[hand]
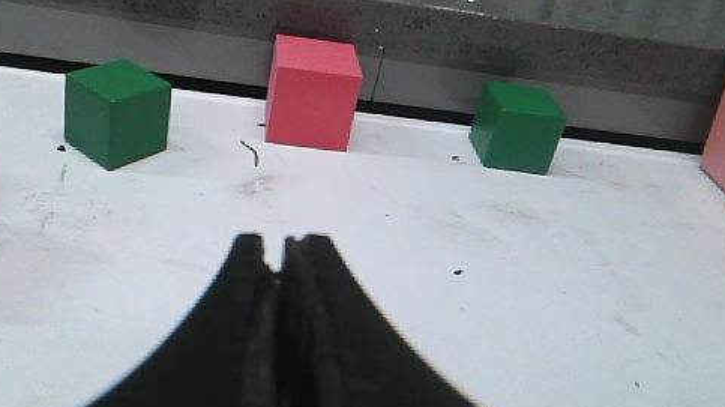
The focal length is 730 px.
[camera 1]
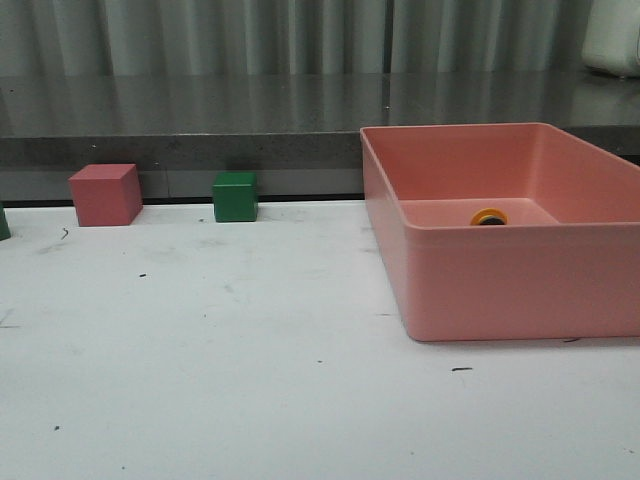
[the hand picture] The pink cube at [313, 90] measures 0.06 m across.
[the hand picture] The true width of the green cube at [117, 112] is 0.06 m.
